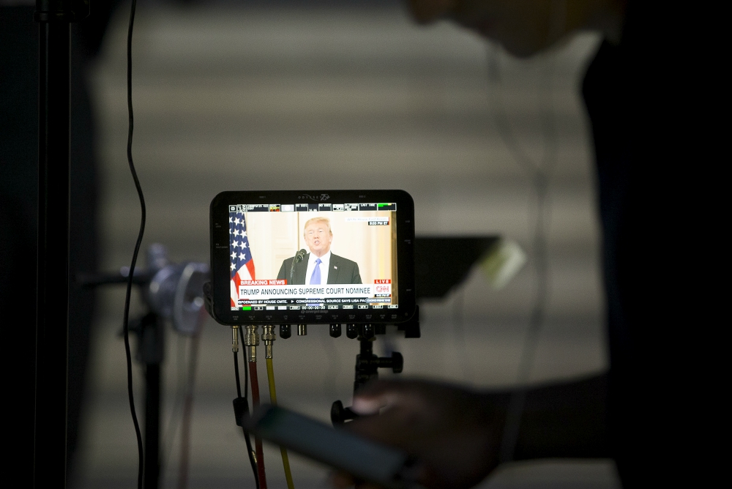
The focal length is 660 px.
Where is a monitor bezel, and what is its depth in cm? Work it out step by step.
Position in the image: (310, 315)
Edges: (211, 257), (413, 260)
Span in the image = sqrt((413 - 211)^2 + (260 - 257)^2) = 202 px
Actual span ≈ 19.9 cm
Distance from the camera = focal length * actual span / span in the image = 660 * 19.9 / 202 = 65.0 cm
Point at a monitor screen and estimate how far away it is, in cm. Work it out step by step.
Position in the image: (318, 256)
Edges: (219, 249), (410, 256)
Span in the image = sqrt((410 - 219)^2 + (256 - 249)^2) = 191 px
Actual span ≈ 18.9 cm
Distance from the camera = focal length * actual span / span in the image = 660 * 18.9 / 191 = 65.3 cm
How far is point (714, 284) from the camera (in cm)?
60.2
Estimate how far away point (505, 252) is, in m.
0.843
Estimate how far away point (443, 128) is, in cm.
85.1
